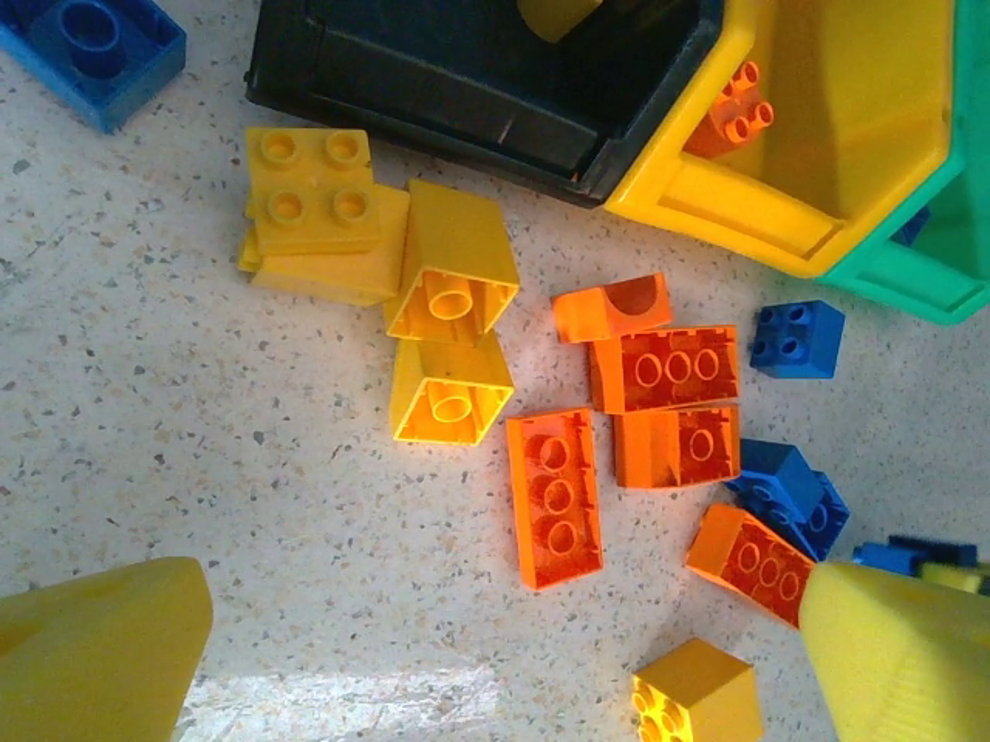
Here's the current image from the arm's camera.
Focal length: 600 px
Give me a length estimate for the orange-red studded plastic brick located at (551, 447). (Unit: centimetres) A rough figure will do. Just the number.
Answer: 6
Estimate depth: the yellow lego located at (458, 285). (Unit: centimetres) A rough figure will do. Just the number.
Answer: 18
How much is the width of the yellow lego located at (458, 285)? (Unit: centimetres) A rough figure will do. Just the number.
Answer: 3
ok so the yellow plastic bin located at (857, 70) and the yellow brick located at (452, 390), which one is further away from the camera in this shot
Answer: yellow plastic bin
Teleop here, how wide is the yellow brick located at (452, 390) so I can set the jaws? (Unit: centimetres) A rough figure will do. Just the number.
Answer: 4
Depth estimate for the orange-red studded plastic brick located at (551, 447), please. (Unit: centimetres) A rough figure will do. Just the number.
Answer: 23
